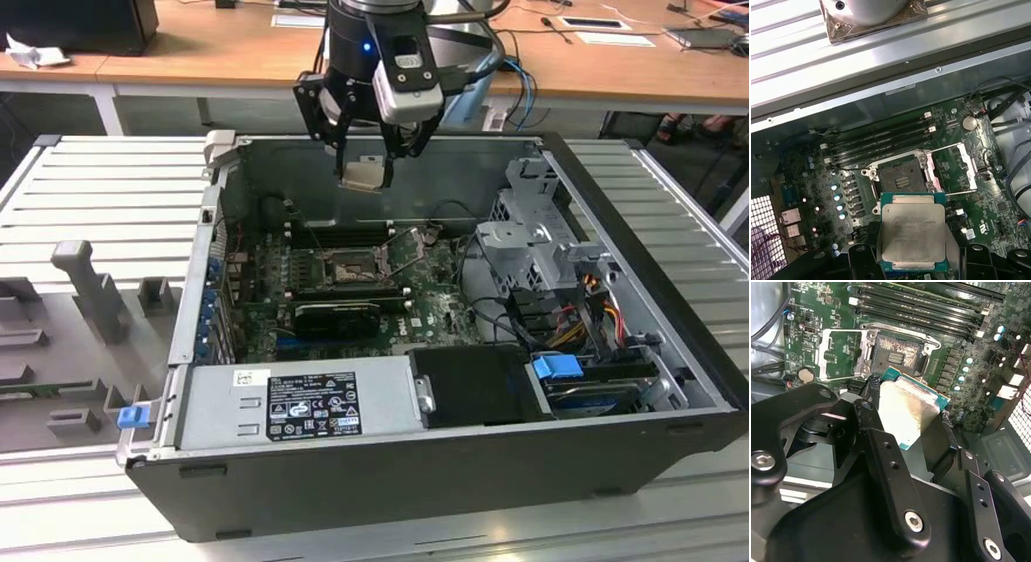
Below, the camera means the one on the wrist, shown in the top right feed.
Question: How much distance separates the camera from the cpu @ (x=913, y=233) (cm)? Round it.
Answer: 15 centimeters.

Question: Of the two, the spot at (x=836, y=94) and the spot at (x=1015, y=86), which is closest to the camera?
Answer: The spot at (x=836, y=94) is nearer the lens.

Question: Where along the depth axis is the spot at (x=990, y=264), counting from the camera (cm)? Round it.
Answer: 9 centimeters, roughly.

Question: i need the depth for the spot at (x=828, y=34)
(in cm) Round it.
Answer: That's 36 centimeters.

